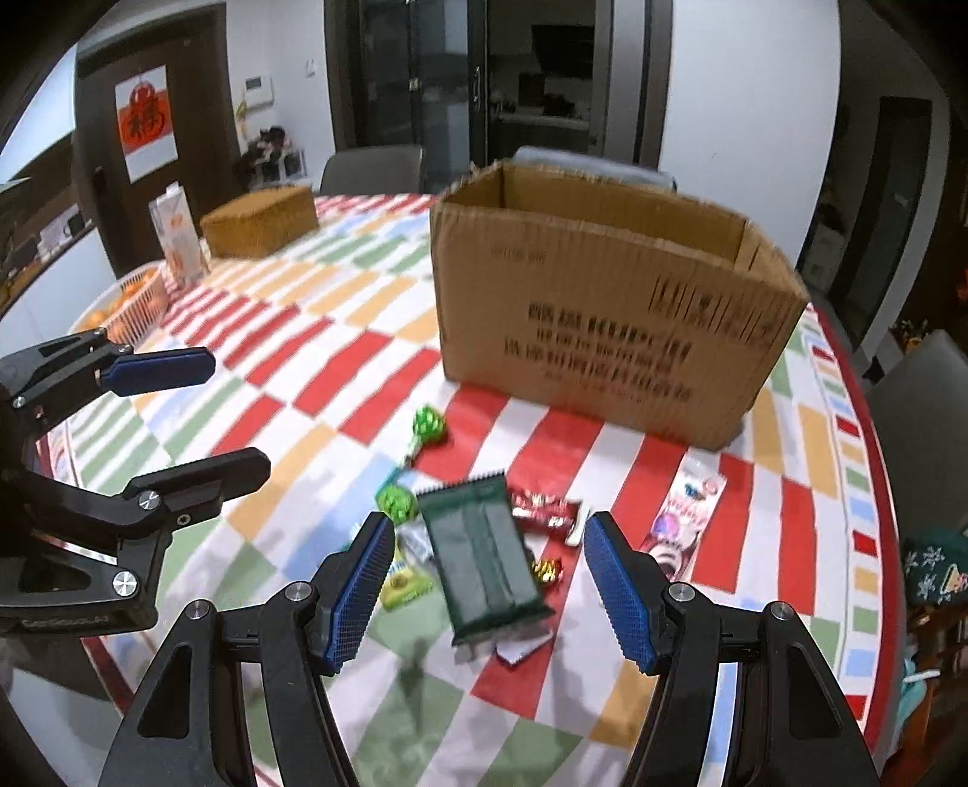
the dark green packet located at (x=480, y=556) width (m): 0.047
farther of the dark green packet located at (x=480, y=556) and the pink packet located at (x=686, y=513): pink packet
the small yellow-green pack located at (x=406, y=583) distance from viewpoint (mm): 194
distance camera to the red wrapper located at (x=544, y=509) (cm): 21.5
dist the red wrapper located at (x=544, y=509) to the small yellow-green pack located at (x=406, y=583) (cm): 9.2
